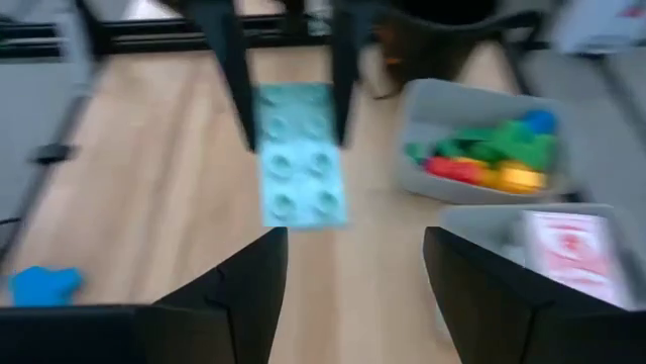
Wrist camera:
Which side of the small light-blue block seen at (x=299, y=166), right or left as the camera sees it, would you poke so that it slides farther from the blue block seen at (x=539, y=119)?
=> right
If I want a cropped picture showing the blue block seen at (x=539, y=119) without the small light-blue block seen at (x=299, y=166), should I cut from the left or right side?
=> left
